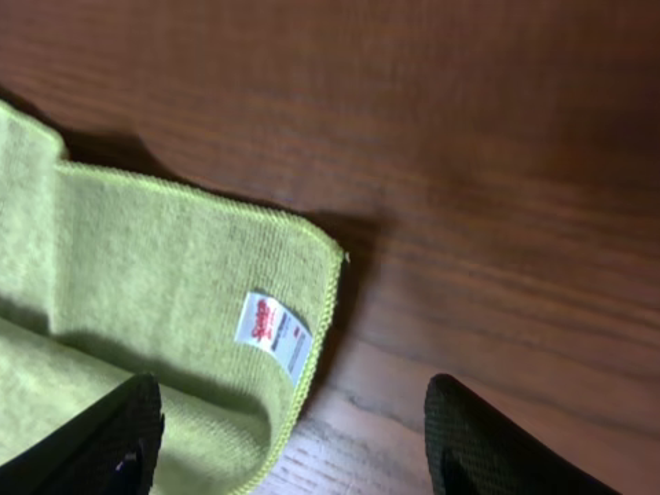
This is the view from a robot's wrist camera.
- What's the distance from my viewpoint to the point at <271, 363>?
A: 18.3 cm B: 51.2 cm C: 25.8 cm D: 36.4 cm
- A
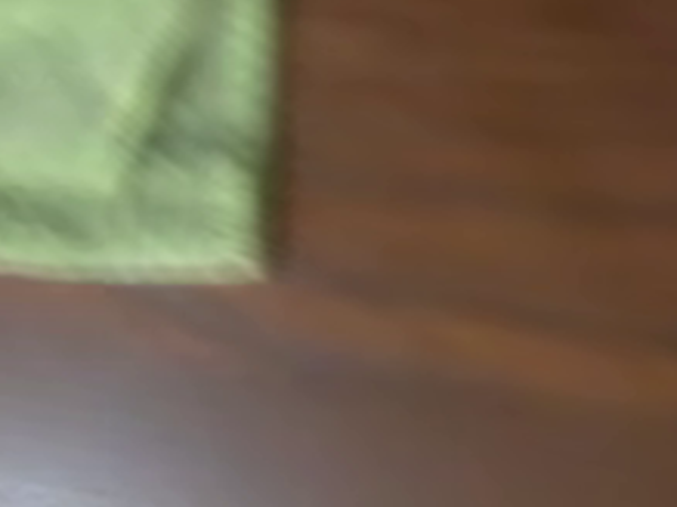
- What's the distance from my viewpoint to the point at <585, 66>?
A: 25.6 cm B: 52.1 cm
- A
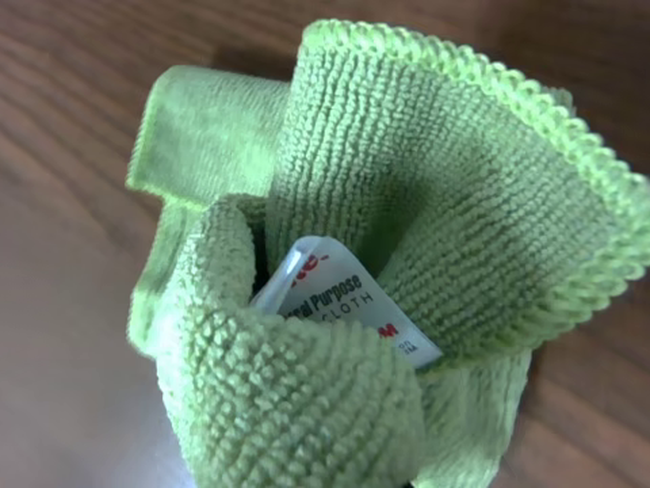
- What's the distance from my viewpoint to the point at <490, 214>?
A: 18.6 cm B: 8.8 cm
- B
